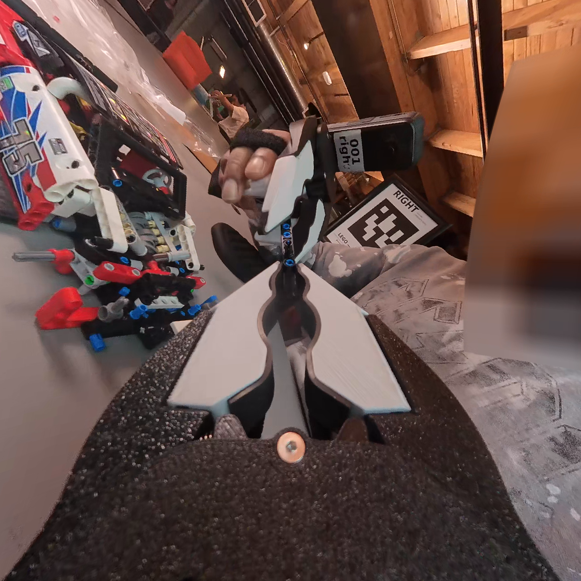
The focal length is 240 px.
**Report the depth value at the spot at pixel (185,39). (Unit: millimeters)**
about 2053 mm

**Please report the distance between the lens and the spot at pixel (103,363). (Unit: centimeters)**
about 12.7 cm

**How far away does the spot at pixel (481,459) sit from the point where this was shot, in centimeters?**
about 5.4 cm

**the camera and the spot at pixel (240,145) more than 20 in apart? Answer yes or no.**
no

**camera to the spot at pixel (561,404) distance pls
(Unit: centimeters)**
about 20.3 cm

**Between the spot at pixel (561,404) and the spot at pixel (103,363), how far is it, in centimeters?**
about 33.7 cm

